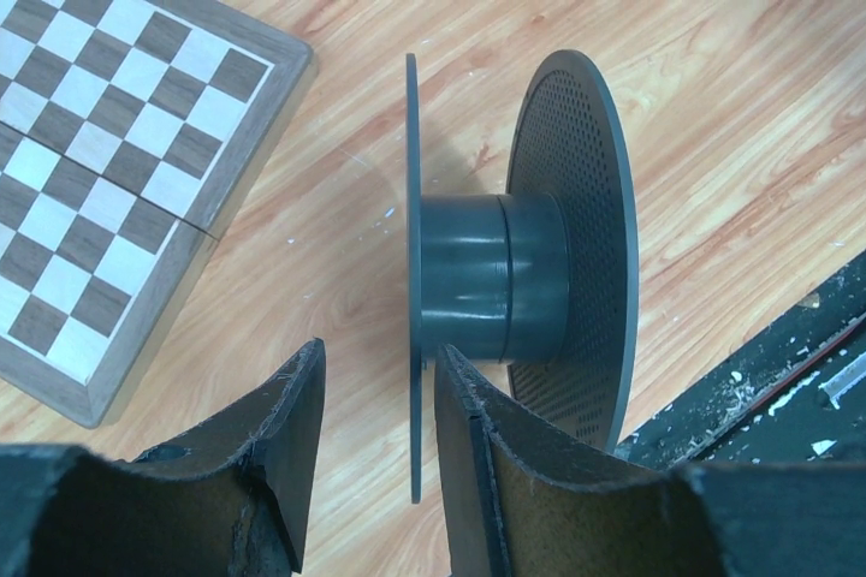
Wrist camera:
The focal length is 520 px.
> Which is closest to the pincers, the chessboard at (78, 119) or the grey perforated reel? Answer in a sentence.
The fingertips lie closer to one of the chessboard and the grey perforated reel: the grey perforated reel.
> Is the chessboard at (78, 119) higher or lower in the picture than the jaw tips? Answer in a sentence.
In the picture, the chessboard at (78, 119) appears higher than the jaw tips.
